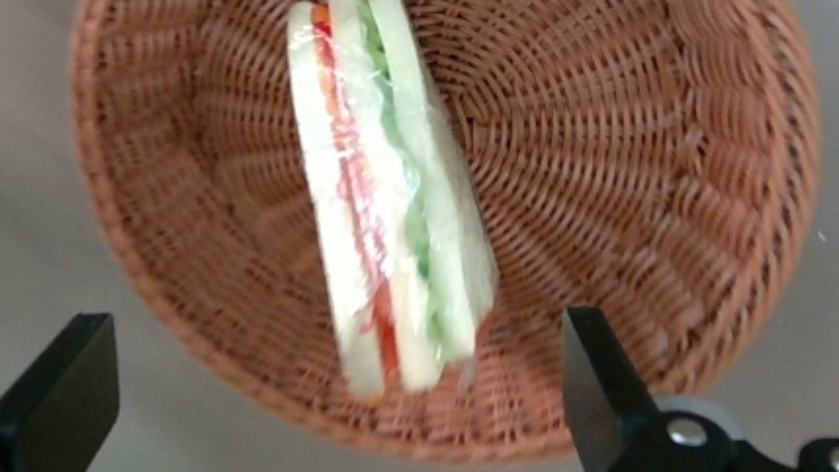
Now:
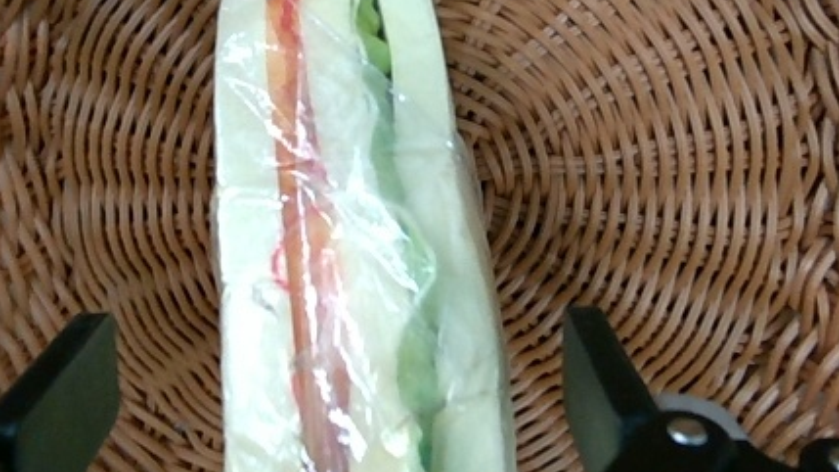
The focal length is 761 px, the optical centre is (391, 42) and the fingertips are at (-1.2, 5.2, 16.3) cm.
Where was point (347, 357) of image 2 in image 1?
[379, 229]
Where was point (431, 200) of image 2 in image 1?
[416, 143]
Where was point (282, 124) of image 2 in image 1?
[332, 113]
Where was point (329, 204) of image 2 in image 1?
[362, 153]
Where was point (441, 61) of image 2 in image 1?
[417, 62]
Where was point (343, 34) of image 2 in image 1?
[359, 53]
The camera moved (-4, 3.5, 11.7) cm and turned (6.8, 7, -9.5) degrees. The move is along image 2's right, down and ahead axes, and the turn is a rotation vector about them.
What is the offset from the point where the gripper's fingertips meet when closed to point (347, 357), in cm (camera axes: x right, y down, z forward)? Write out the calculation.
In image 1: (379, 229)
Lens distortion: small
Without the rotation = (379, 229) rotated by (-6.8, -7, 9.5) degrees = (243, 318)
Disparity in x = 243 - 347 = -104 px
Pixels from centre = 243 - 391 = -148 px
Depth = (focal length × move right - pixels from centre × move ahead) / disparity = (761 × (-4) - (-148) × 11.7) / (-104) = (-3044 - (-1731.6)) / (-104) = -1312.4 / (-104) = 12.6 cm
Right of the camera = (x - centre x) × depth / focal length = (347 - 391) × 12.6 / 761 = -0.7 cm
Down from the camera = (y - centre y) × depth / focal length = (357 - 42) × 12.6 / 761 = 5.2 cm
Offset = (right, down, depth) - fingertips = (-0.7, 5.2, 12.6) - (-1.2, 5.2, 16.3) = (0.5, 0.0, -3.7) cm
If I closed now, would that point be between the fingertips? maybe
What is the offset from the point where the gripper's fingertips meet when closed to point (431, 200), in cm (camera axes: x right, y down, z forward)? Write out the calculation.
In image 1: (416, 143)
Lens distortion: small
Without the rotation = (416, 143) rotated by (-6.8, -7, 9.5) degrees = (297, 232)
Disparity in x = 297 - 431 = -134 px
Pixels from centre = 297 - 391 = -94 px
Depth = (focal length × move right - pixels from centre × move ahead) / disparity = (761 × (-4) - (-94) × 11.7) / (-134) = (-3044 - (-1099.8)) / (-134) = -1944.2 / (-134) = 14.5 cm
Right of the camera = (x - centre x) × depth / focal length = (431 - 391) × 14.5 / 761 = 0.8 cm
Down from the camera = (y - centre y) × depth / focal length = (200 - 42) × 14.5 / 761 = 3.0 cm
Offset = (right, down, depth) - fingertips = (0.8, 3.0, 14.5) - (-1.2, 5.2, 16.3) = (2.0, -2.2, -1.8) cm
If I closed now, would that point be between the fingertips? no
